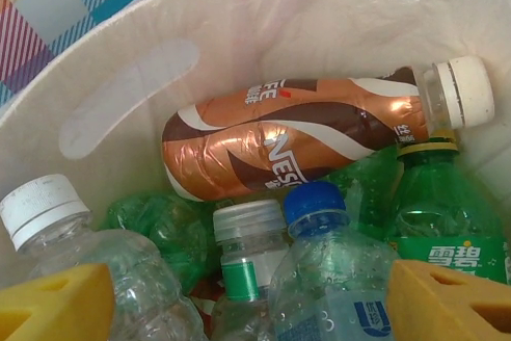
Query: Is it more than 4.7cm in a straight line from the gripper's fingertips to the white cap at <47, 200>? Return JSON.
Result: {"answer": true}
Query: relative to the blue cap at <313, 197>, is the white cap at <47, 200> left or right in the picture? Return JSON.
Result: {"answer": "left"}
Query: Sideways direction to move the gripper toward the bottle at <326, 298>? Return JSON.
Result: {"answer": "right"}
